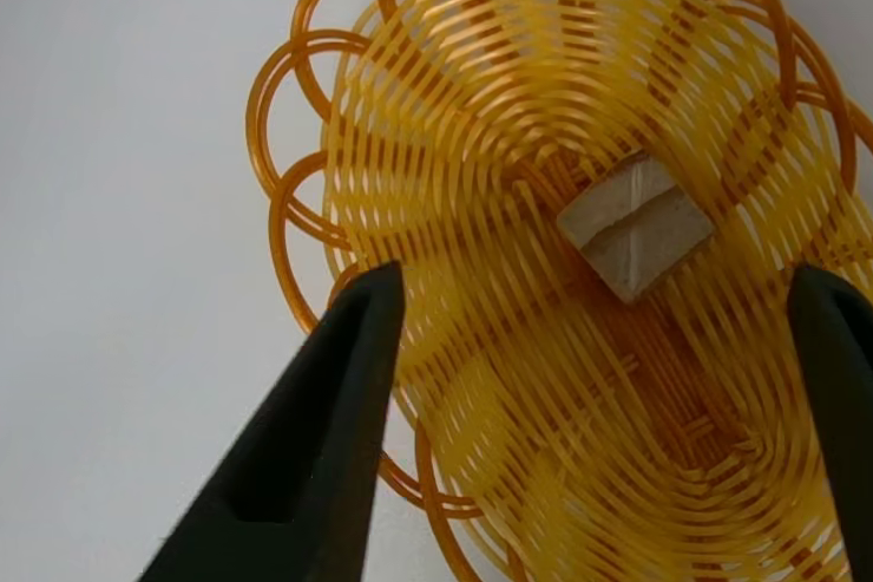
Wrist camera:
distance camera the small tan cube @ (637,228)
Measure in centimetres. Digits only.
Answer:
17.8
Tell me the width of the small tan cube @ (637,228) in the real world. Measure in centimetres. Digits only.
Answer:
2.7
